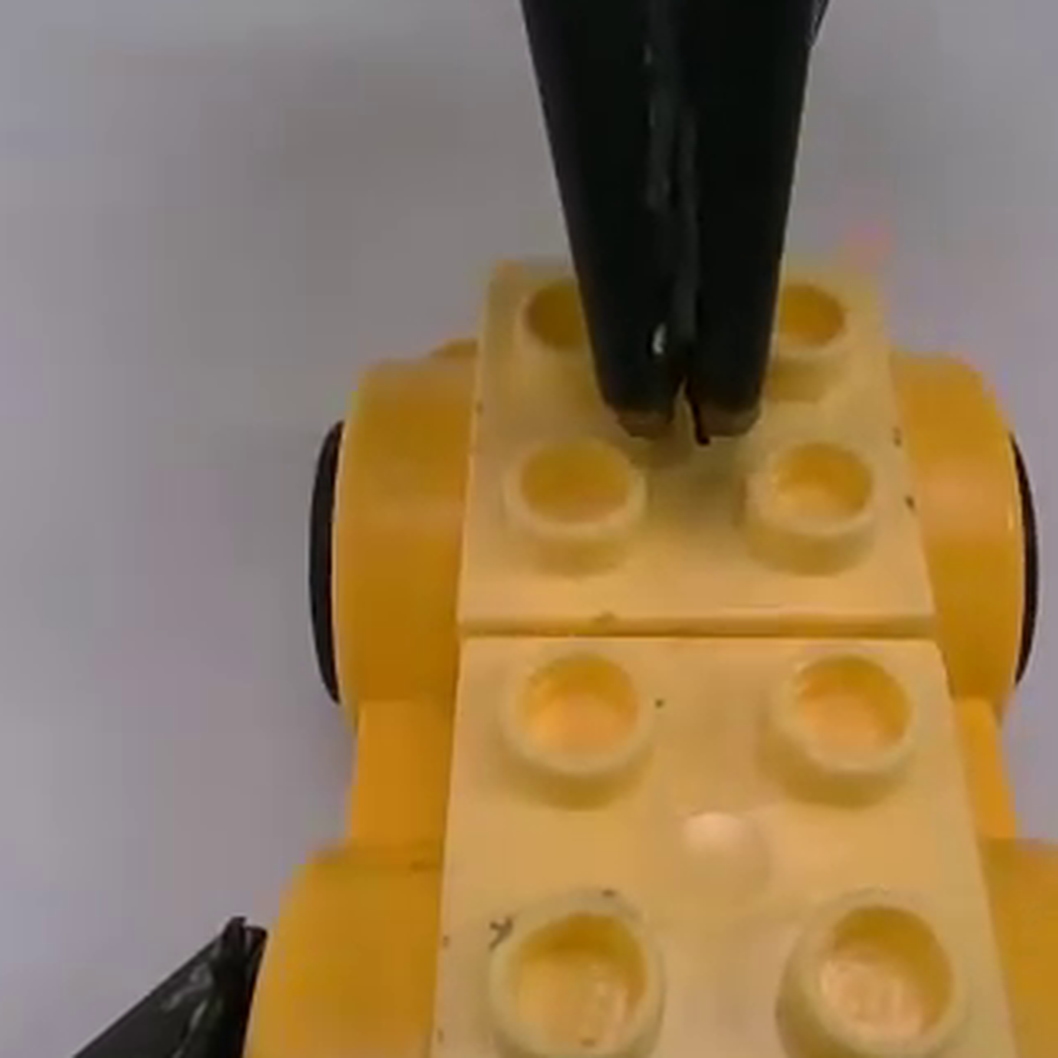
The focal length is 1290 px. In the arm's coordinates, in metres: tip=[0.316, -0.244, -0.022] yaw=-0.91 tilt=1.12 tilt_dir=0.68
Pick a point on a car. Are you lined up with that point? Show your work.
Car: pixel (717, 823)
Spot straight below the gripper: (655, 1000)
Error right in the image ≈ 0.005 m
Error up in the image ≈ 0.003 m
Image right, in the arm's axes = (cos(yaw), sin(yaw)) = (cos(-0.91), sin(-0.91)) = (0.614, -0.790)
Image up, in the arm's axes = (-sin(yaw), cos(yaw)) = (0.790, 0.614)
Move = error right × image right + error up × image up = 0.005 × (0.614, -0.790) + 0.003 × (0.790, 0.614) = (0.005, -0.002) m
Target = tip + move = (0.316, -0.244) + (0.005, -0.002) = (0.321, -0.246) m
Length of the move = √(0.005² + (-0.002)²) = 0.005 m
Lined up (within 0.02 m)? 0.005 < 0.02, so yes
